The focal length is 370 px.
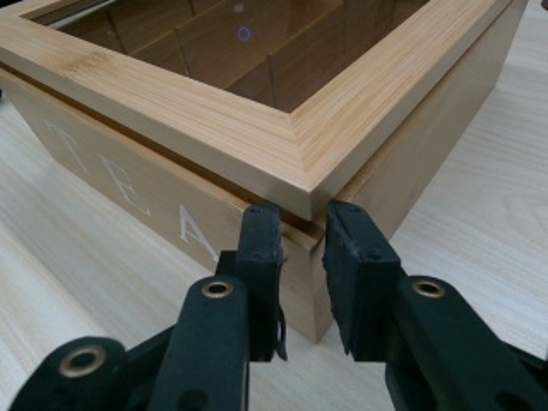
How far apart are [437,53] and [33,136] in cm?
30.1

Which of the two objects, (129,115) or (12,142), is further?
(12,142)

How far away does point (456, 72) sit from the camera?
0.16m

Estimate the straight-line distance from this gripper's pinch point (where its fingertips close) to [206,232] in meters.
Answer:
0.06

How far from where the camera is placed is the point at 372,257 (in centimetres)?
7.1

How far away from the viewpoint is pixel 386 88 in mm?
106

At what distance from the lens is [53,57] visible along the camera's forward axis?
0.16 meters

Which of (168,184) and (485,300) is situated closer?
(168,184)

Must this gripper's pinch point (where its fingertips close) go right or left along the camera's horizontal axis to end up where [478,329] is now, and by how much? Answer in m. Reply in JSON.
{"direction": "right", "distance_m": 0.024}

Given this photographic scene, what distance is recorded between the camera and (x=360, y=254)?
0.07 metres

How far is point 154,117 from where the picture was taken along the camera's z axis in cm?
10.6

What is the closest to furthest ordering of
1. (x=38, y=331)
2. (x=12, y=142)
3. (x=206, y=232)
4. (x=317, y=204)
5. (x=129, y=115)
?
1. (x=317, y=204)
2. (x=129, y=115)
3. (x=206, y=232)
4. (x=38, y=331)
5. (x=12, y=142)

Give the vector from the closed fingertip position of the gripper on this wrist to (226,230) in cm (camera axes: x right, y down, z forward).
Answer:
(-2.4, 0.2, 1.7)

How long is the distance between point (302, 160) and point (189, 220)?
0.09 meters

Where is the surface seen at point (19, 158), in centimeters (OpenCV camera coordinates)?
(-19.2, -3.6, 27.7)

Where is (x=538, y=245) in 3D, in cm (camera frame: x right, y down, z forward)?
(12.9, 2.0, 18.2)

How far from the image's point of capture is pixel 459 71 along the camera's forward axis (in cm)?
16.5

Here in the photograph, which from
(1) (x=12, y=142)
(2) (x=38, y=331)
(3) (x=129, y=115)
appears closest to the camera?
(3) (x=129, y=115)

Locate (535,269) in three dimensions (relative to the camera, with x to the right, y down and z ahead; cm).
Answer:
(12.2, 3.0, 17.4)

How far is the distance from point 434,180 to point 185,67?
0.537 ft

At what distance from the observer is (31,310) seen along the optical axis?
0.19 meters

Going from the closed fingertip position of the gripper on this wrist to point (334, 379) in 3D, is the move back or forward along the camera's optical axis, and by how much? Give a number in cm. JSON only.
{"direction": "forward", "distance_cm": 4.0}

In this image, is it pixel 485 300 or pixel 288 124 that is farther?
pixel 485 300

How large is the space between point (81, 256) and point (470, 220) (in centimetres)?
21.4

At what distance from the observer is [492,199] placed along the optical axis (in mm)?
203

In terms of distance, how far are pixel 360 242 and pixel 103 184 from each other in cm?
18.6

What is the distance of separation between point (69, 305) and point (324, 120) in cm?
16.8
